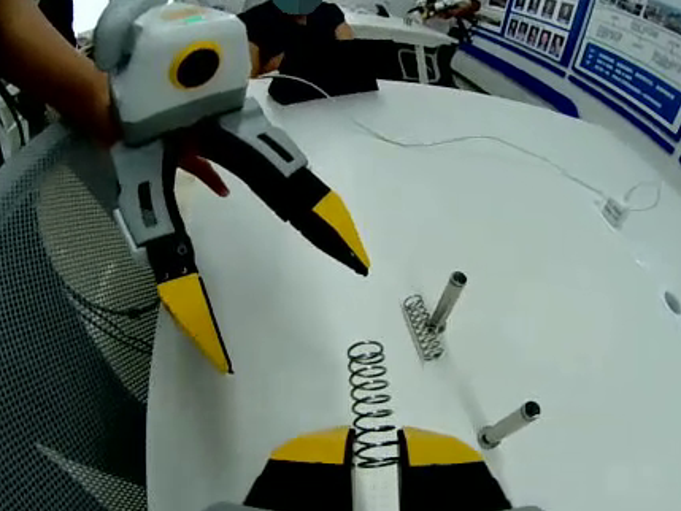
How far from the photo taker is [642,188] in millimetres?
532

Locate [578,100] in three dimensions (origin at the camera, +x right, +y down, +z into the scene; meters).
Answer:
(1.879, -1.309, 1.995)

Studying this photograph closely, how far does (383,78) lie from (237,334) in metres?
2.469

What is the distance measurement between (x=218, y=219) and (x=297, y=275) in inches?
4.42

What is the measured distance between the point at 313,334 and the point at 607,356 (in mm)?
272

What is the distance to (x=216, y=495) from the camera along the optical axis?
152 millimetres

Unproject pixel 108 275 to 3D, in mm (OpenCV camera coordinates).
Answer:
(-223, 15, 264)

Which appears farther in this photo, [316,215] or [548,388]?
[548,388]

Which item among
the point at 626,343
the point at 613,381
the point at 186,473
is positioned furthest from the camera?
the point at 626,343

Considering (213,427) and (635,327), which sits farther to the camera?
(635,327)

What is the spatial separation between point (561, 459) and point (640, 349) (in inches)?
6.94

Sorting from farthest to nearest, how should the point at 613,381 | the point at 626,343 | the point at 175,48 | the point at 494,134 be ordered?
1. the point at 494,134
2. the point at 626,343
3. the point at 613,381
4. the point at 175,48

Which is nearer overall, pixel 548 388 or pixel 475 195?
pixel 548 388

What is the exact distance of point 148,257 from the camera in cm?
13.9

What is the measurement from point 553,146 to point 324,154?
491mm

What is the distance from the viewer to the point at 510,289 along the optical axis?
28.4cm

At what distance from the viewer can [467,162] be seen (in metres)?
0.450

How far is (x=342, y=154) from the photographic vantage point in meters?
0.430

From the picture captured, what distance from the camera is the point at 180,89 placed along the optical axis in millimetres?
136

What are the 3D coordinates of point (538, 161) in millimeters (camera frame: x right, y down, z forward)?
(345, -173, 500)

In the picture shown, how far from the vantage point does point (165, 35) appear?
0.109m

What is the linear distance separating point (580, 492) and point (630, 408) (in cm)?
10.5

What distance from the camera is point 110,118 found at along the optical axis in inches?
5.86
